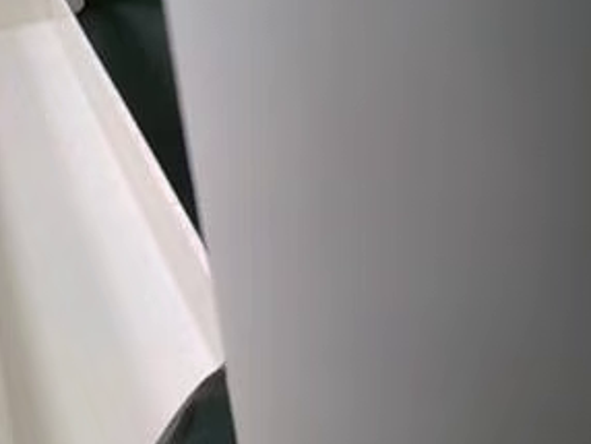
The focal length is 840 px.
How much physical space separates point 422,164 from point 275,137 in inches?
0.42

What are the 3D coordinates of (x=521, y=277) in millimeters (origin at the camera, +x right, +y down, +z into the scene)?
(14, 3, 49)

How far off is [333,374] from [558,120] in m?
0.023

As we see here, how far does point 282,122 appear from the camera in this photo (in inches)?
2.13

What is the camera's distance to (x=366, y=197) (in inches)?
2.03

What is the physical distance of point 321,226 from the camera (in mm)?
54

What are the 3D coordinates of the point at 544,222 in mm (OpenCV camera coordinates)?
(15, 0, 47)

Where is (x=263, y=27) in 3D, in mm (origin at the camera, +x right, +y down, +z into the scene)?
(-2, -12, 53)

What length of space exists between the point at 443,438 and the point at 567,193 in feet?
0.062

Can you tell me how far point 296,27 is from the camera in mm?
51

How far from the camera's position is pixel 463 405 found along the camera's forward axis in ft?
0.172

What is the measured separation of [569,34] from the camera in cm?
4.4

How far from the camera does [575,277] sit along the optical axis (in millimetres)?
48

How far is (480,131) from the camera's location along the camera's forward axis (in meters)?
0.047

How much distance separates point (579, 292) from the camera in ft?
0.157
